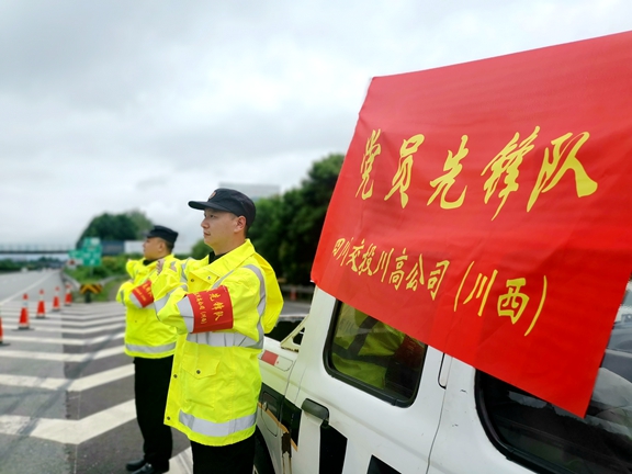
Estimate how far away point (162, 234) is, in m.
3.435
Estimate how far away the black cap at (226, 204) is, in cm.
205.0
